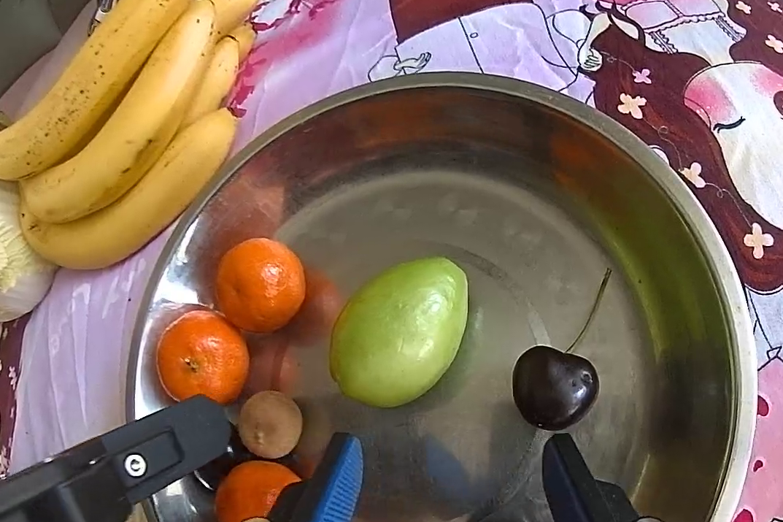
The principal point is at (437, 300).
Suppose the camera sits at the origin with axes x right, y up, z backward. Where, in centimetres, is the green mango? -1.5, -0.3, -13.1
